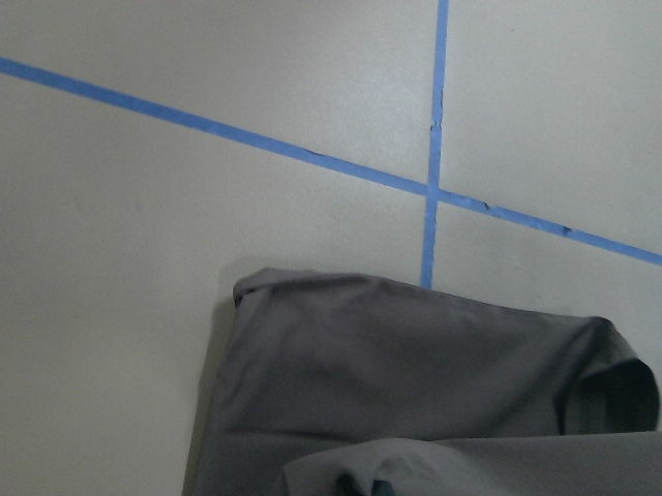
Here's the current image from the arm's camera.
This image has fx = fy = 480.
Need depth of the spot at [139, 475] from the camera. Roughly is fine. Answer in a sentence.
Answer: I'd estimate 260 millimeters.
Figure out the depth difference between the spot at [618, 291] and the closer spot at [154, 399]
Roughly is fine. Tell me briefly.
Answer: Around 138 millimeters deeper.
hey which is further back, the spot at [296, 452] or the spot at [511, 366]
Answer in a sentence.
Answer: It's the spot at [511, 366].
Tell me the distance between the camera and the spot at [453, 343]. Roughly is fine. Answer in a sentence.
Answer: The depth is 344 millimeters.
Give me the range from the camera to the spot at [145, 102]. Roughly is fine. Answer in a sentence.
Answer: It's 315 millimeters away.
